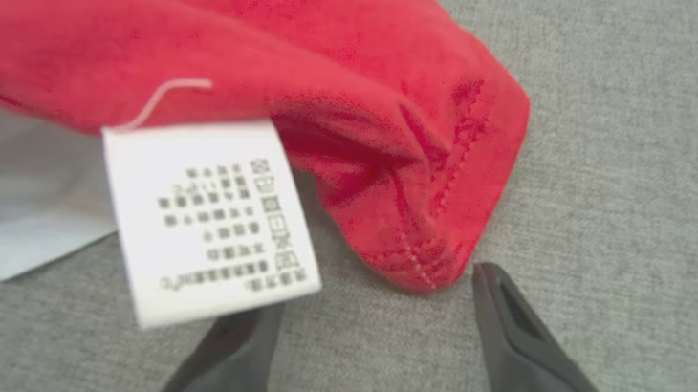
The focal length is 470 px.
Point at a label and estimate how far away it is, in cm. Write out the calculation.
Position in the image: (213, 234)
Endpoints: (192, 124), (231, 312)
Apparent size = √((231 − 192)² + (312 − 124)²) = 192 px
True size ≈ 3.0 cm
Depth = focal length × true size ÷ apparent size = 470 × 3.0 ÷ 192 = 7.3 cm
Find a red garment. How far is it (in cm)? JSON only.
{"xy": [65, 0], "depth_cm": 6.9}
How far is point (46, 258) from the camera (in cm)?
11.0
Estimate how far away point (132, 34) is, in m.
0.071
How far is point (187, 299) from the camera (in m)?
0.064
